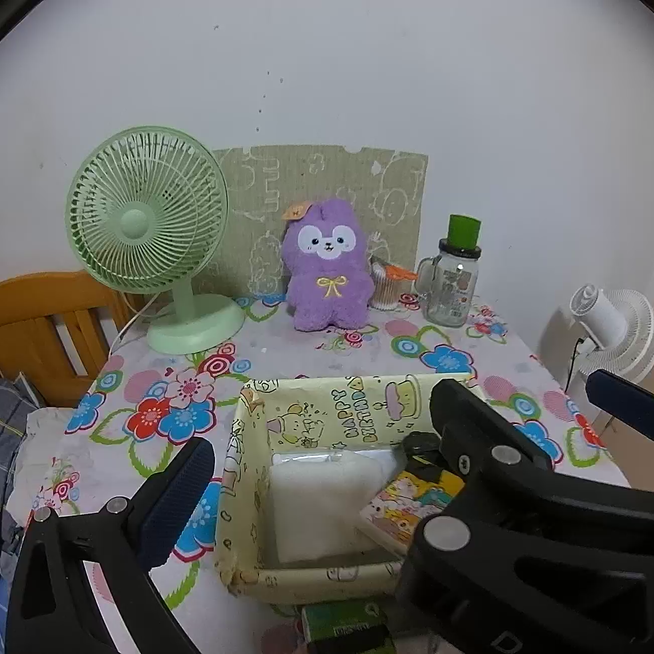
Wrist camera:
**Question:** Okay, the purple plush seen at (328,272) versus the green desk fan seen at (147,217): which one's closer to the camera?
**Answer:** the green desk fan

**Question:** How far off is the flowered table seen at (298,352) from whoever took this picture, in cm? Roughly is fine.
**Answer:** about 43 centimeters

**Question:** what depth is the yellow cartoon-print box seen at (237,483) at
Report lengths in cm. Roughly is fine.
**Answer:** about 17 centimeters

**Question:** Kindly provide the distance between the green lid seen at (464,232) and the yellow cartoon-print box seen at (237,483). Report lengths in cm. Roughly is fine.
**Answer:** about 45 centimeters

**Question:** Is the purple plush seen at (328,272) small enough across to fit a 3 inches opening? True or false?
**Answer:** false

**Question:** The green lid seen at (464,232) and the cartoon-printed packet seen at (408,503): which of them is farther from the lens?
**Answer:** the green lid

